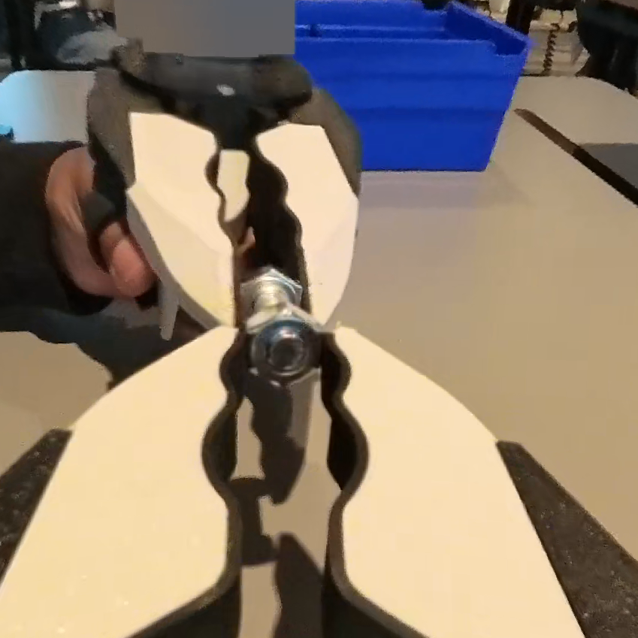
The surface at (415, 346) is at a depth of 32.3 cm.
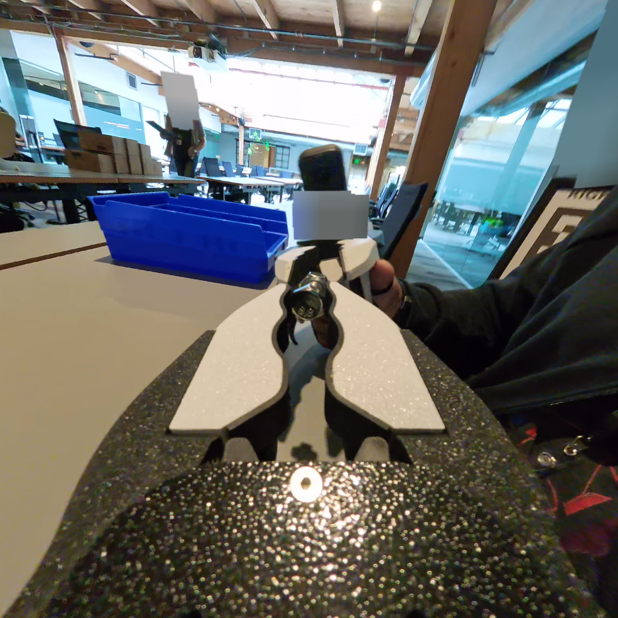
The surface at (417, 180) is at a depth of 150.5 cm.
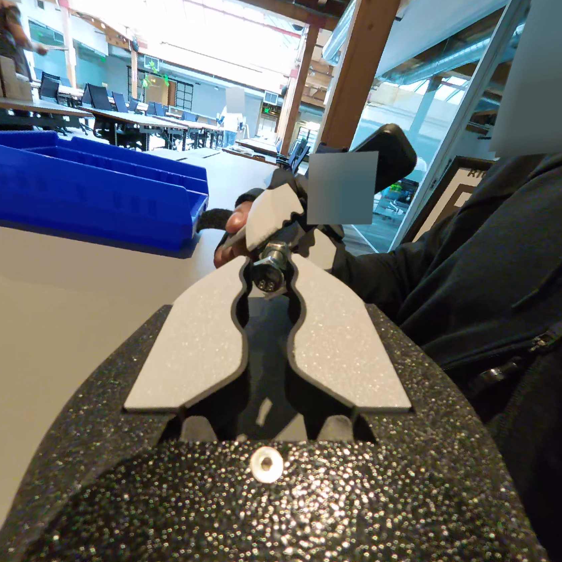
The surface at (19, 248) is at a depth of 31.5 cm.
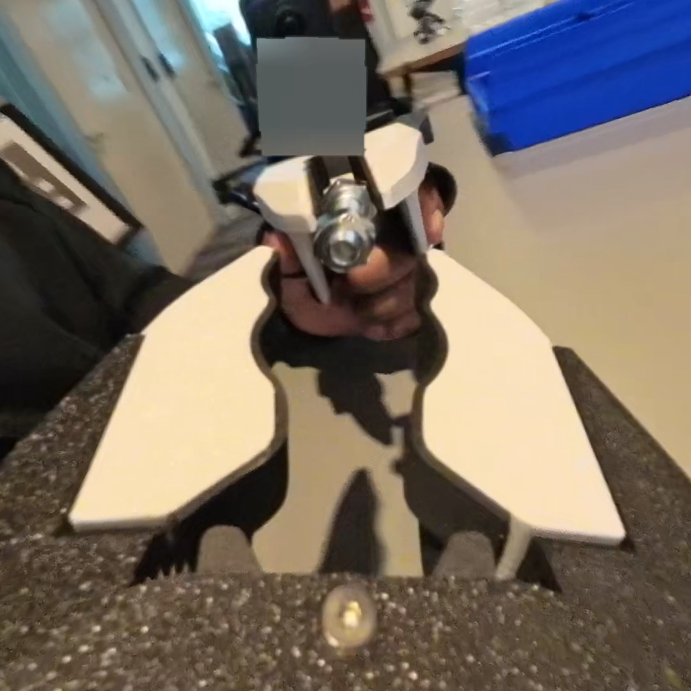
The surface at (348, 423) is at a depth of 26.9 cm.
